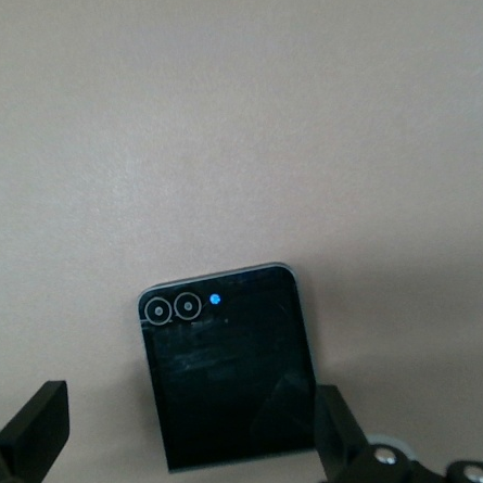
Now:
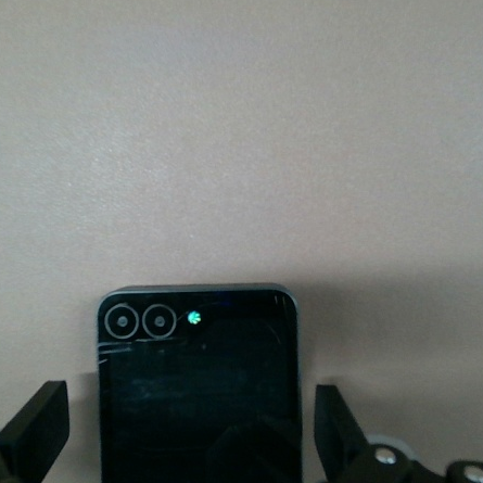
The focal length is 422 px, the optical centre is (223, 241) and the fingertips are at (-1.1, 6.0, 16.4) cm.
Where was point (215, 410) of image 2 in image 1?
[244, 371]
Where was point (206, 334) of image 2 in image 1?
[227, 310]
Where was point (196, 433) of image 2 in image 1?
[232, 391]
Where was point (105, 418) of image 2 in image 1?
[158, 390]
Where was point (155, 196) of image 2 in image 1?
[168, 208]
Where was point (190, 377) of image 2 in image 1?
[219, 347]
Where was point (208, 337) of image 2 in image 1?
[229, 312]
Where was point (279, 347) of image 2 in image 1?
[286, 314]
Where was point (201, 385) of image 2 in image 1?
[229, 352]
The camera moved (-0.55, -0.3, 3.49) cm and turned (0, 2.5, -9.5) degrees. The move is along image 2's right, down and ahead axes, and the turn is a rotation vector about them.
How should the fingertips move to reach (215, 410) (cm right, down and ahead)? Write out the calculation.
In image 1: (244, 371)
Lens distortion: small
Corrected for the turn = (244, 371) rotated by (0, -2.5, 9.5) degrees = (204, 371)
Parallax in y = 371 − 410 = -39 px
Pixels from centre = 371 − 241 = 130 px
Depth = (focal length × move down − pixels from centre × move ahead) ÷ parallax = (422 × (-0.3) − 130 × 3.49) ÷ (-39) = (-126.6 − 453.7) ÷ (-39) = -580.3 ÷ (-39) = 14.9 cm
Right of the camera = (x − centre x) × depth ÷ focal length = (215 − 223) × 14.9 ÷ 422 = -0.3 cm
Down from the camera = (y − centre y) × depth ÷ focal length = (410 − 241) × 14.9 ÷ 422 = 6.0 cm
Offset = (right, down, depth) − fingertips = (-0.3, 6.0, 14.9) − (-1.1, 6.0, 16.4) = (0.8, 0.0, -1.5) cm
Would the fingertips close on that exact spot? yes
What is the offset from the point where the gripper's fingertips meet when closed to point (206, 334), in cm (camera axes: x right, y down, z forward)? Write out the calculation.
In image 1: (227, 310)
Lens distortion: small
Corrected for the turn = (227, 310) rotated by (0, -2.5, 9.5) degrees = (197, 308)
Parallax in y = 308 − 334 = -26 px
Pixels from centre = 308 − 241 = 67 px
Depth = (focal length × move down − pixels from centre × move ahead) ÷ parallax = (422 × (-0.3) − 67 × 3.49) ÷ (-26) = (-126.6 − 233.83) ÷ (-26) = -360.43 ÷ (-26) = 13.9 cm
Right of the camera = (x − centre x) × depth ÷ focal length = (206 − 223) × 13.9 ÷ 422 = -0.6 cm
Down from the camera = (y − centre y) × depth ÷ focal length = (334 − 241) × 13.9 ÷ 422 = 3.1 cm
Offset = (right, down, depth) − fingertips = (-0.6, 3.1, 13.9) − (-1.1, 6.0, 16.4) = (0.5, -2.9, -2.5) cm
Would the fingertips close on that exact spot? no
